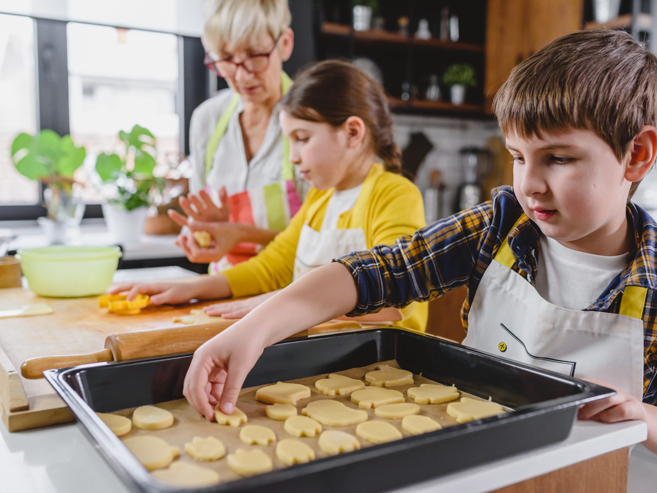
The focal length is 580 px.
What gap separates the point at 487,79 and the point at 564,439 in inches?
137

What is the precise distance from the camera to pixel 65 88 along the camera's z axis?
9.54 feet

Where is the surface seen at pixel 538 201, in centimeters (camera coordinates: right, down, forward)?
(28, -6, 76)

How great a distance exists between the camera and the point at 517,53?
3.55 metres

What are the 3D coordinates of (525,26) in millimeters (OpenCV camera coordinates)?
(1191, -1326, 3499)

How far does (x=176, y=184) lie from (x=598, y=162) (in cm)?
225

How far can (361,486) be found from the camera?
0.45m

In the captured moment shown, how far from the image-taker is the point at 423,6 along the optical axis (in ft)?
12.1

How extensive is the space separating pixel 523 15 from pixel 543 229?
3.19 meters

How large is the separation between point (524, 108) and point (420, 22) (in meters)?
3.11

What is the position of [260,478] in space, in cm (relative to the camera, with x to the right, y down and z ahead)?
(-5, 16, 40)

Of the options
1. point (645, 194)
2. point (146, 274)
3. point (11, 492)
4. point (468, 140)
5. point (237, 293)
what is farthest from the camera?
point (468, 140)

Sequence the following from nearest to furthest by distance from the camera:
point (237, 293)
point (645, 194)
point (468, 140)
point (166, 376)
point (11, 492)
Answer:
point (11, 492) < point (166, 376) < point (237, 293) < point (645, 194) < point (468, 140)

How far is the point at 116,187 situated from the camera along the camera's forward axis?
8.34 feet

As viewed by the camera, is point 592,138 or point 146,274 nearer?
point 592,138

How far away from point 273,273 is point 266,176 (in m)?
0.37

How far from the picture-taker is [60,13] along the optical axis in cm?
270

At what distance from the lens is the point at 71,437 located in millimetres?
620

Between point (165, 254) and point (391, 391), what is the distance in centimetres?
185

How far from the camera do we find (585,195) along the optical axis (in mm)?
735

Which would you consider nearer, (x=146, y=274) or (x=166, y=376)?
(x=166, y=376)

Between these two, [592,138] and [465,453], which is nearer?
[465,453]

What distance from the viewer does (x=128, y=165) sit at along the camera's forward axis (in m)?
2.75
